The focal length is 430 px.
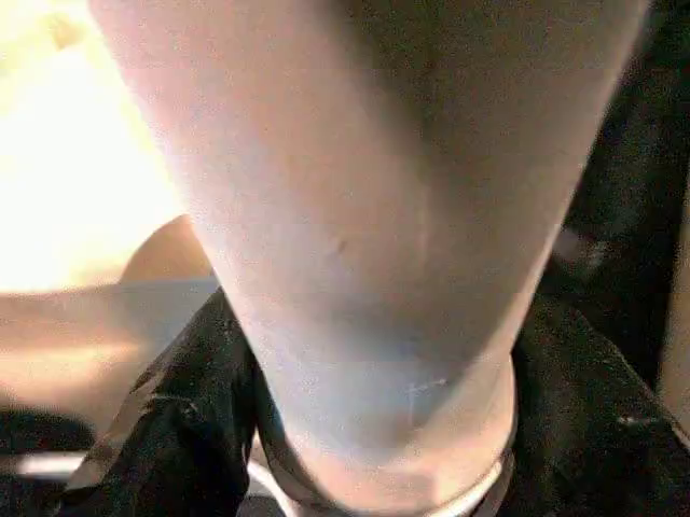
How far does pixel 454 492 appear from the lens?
81mm

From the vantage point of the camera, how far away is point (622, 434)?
2.36 inches

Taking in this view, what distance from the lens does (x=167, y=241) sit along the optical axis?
0.152 meters

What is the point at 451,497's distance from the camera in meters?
0.081

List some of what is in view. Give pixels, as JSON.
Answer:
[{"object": "socket ring", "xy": [478, 489]}]

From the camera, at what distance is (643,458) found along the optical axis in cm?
5.7

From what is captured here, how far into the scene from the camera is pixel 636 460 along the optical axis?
2.26 inches

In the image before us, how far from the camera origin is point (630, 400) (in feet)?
0.205

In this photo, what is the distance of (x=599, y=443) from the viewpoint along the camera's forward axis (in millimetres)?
63
